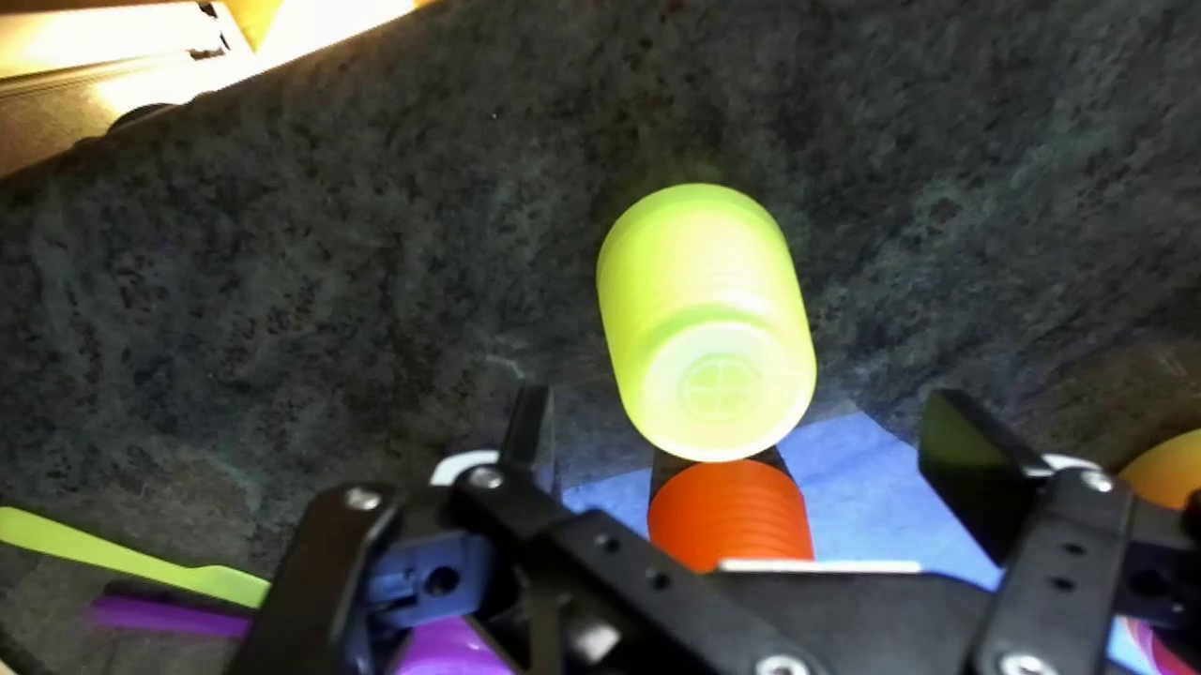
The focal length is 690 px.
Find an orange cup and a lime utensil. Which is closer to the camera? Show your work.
Orange cup: at (727, 507), depth ≈ 27.3 cm
Lime utensil: at (31, 531), depth ≈ 33.4 cm
Comparison: 27.3 < 33.4
Closer: orange cup
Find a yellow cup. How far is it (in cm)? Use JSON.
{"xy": [698, 289], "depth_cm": 19.4}
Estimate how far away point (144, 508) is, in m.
0.33
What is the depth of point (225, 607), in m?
0.36
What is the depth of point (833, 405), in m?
0.30
